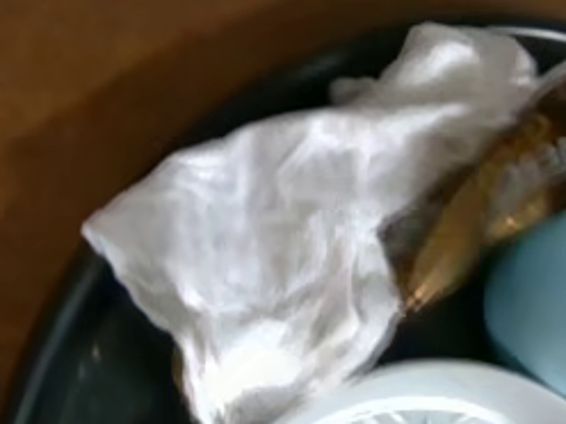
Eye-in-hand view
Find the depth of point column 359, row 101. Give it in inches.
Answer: 8.5 in.
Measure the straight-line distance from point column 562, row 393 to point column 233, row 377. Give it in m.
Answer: 0.109 m.
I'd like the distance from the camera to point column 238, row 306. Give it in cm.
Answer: 18.6 cm.
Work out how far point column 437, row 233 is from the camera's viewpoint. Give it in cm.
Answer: 21.3 cm.
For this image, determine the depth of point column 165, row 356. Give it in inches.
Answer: 8.5 in.
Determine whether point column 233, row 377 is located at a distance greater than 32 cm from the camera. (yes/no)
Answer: No.
